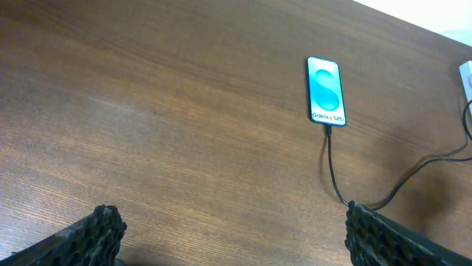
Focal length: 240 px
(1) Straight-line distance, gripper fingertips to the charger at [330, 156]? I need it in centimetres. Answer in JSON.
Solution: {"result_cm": 38.7}
